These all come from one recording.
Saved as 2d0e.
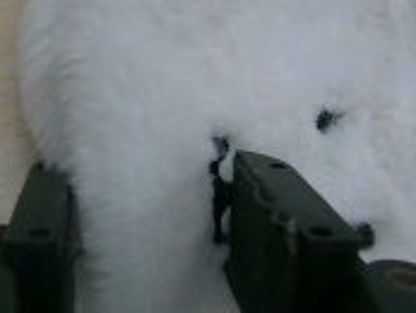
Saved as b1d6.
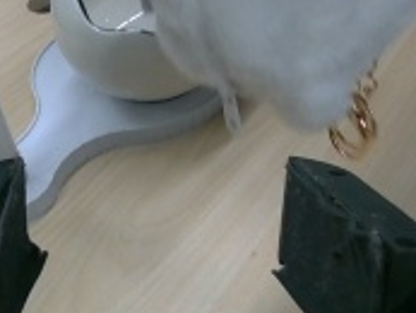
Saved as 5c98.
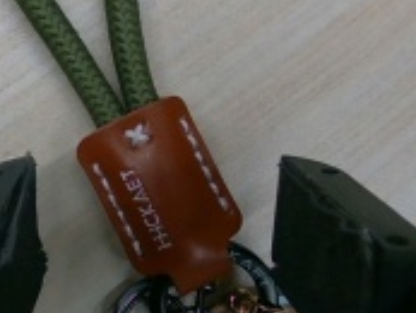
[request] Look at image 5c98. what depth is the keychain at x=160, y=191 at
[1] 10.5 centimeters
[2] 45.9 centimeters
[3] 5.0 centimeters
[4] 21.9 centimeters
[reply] 1
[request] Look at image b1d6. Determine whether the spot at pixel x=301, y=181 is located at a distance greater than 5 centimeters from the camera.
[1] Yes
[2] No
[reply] 1
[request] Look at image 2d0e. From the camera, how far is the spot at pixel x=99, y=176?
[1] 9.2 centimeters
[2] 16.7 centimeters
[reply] 1
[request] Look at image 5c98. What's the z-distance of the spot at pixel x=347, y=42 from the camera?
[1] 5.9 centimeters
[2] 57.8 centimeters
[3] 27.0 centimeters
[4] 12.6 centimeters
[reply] 4
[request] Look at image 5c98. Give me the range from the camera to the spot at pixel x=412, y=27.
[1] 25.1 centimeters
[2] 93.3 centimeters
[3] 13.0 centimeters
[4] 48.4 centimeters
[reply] 3
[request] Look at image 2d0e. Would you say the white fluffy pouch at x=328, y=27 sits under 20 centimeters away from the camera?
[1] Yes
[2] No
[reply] 1
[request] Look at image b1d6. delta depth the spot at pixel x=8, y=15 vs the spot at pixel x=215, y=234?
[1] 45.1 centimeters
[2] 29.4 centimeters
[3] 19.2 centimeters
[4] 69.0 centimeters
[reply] 3
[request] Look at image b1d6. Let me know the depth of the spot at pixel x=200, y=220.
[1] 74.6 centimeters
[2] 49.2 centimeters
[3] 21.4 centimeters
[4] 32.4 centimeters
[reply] 4
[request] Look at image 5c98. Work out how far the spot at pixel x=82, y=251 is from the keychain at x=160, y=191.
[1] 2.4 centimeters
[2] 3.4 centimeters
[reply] 1
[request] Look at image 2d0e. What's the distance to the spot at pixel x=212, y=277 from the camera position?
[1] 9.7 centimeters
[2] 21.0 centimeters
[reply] 1
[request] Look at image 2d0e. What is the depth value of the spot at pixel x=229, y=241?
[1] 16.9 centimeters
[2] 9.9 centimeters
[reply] 2
